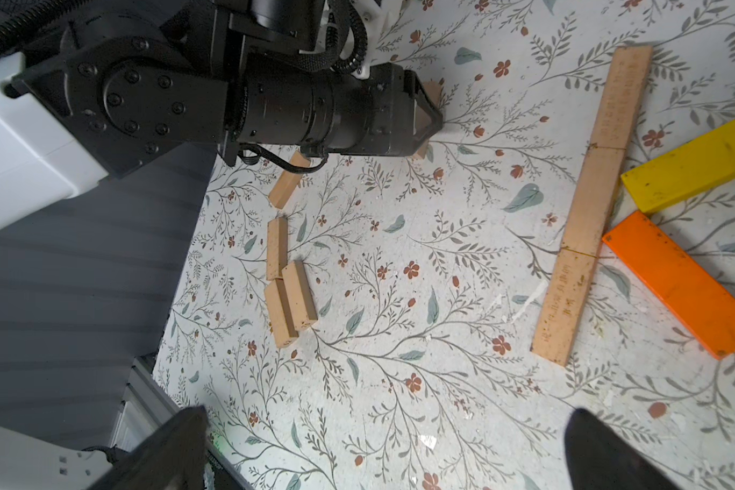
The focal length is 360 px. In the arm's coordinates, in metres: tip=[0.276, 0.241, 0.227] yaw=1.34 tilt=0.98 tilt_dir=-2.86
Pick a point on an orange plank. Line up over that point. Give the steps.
Orange plank: pixel (684, 284)
Where the gripper would land: (563, 389)
Gap right in the image ~ 0.081 m
Gap up in the image ~ 0.060 m
Image right, in the arm's axes = (cos(yaw), sin(yaw)) = (cos(1.34), sin(1.34)) = (0.229, 0.973)
Image up, in the arm's axes = (-sin(yaw), cos(yaw)) = (-0.973, 0.229)
Move = gap right * image right + gap up * image up = 0.081 * (0.229, 0.973) + 0.060 * (-0.973, 0.229) = (-0.040, 0.093) m
Target = tip + move = (0.276, 0.241) + (-0.040, 0.093) = (0.236, 0.334) m
Distance to move = sqrt((-0.040)**2 + 0.093**2) = 0.101 m
Lined up before moving (within 0.02 m)? 0.101 >= 0.02, so no
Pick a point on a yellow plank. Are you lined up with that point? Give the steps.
Yellow plank: pixel (719, 155)
Where the gripper would land: (563, 389)
Gap right in the image ~ 0.114 m
Gap up in the image ~ 0.132 m
Image right, in the arm's axes = (cos(yaw), sin(yaw)) = (cos(1.34), sin(1.34)) = (0.229, 0.973)
Image up, in the arm's axes = (-sin(yaw), cos(yaw)) = (-0.973, 0.229)
Move = gap right * image right + gap up * image up = 0.114 * (0.229, 0.973) + 0.132 * (-0.973, 0.229) = (-0.102, 0.141) m
Target = tip + move = (0.276, 0.241) + (-0.102, 0.141) = (0.174, 0.382) m
Distance to move = sqrt((-0.102)**2 + 0.141**2) = 0.174 m
Lined up (within 0.02 m)? 0.174 >= 0.02, so no
